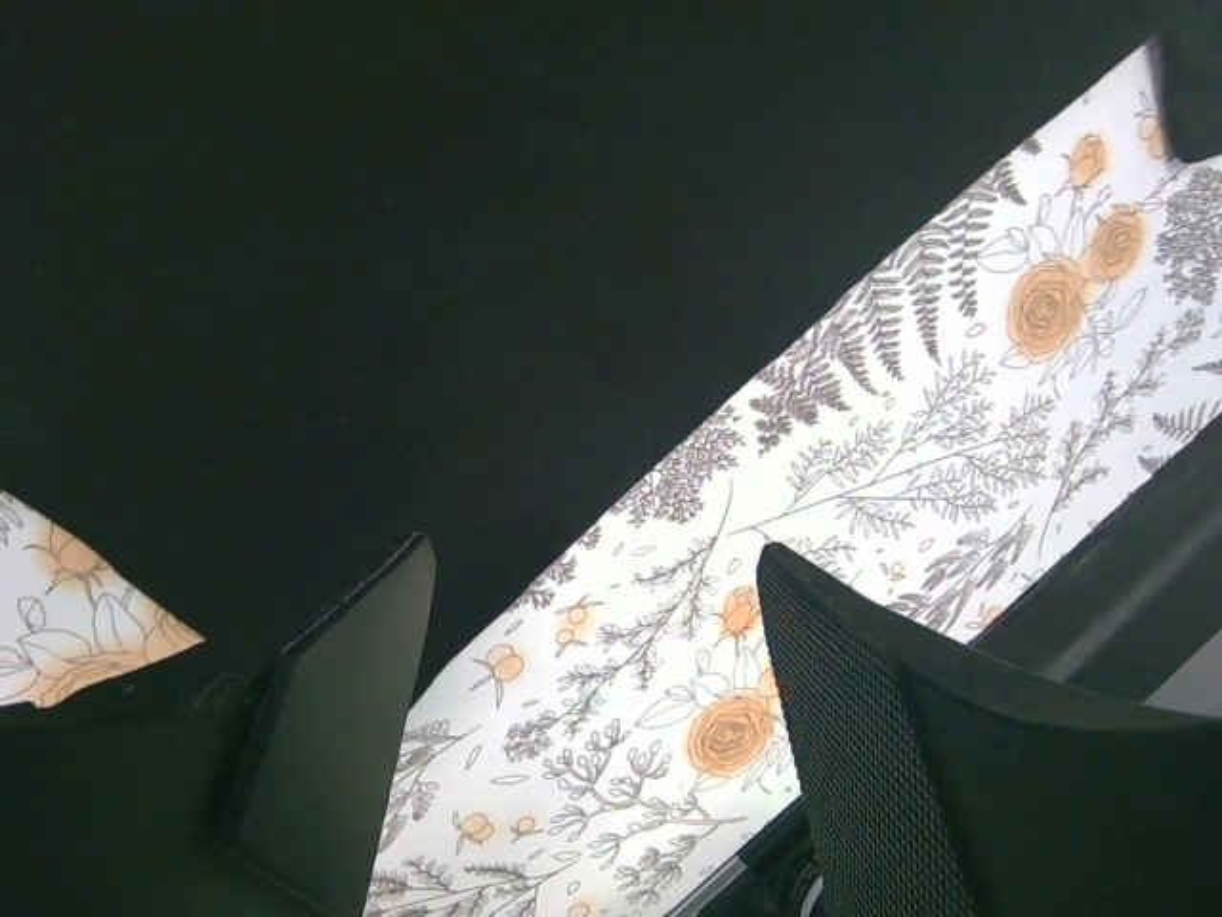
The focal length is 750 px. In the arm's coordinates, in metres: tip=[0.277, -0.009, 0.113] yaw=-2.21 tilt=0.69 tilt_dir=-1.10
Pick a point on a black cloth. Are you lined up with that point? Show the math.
Black cloth: pixel (371, 272)
Where the gripper would land if lowered straight down: (487, 444)
Gap right in the image: about -0.032 m
Gap up in the image: about 0.053 m
Image right, in the arm's axes = (cos(yaw), sin(yaw)) = (cos(-2.21), sin(-2.21)) = (-0.597, -0.803)
Image up, in the arm's axes = (-sin(yaw), cos(yaw)) = (0.803, -0.597)
Move = gap right * image right + gap up * image up = -0.032 * (-0.597, -0.803) + 0.053 * (0.803, -0.597) = (0.062, -0.006) m
Goal = tip + move = (0.277, -0.009) + (0.062, -0.006) = (0.339, -0.015) m
Length of the move = sqrt(0.062^2 + (-0.006)^2) = 0.062 m
Lined up (within 0.02 m)? 0.062 >= 0.02, so no
